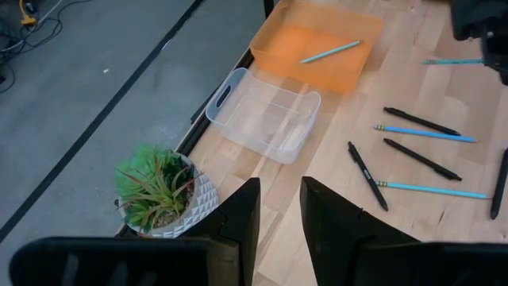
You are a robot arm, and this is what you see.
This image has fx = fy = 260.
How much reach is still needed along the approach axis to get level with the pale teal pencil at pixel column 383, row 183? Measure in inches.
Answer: About 12.7 in along the axis.
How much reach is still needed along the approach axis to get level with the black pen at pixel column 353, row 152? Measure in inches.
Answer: About 14.6 in along the axis.
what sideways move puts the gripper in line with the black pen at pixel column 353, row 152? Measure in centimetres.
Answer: 17.8 cm right, roughly.
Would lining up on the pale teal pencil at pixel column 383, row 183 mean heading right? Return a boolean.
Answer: true
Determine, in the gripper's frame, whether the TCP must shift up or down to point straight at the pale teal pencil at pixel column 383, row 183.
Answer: Move down.
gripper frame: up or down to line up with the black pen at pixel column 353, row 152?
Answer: The gripper should go down.
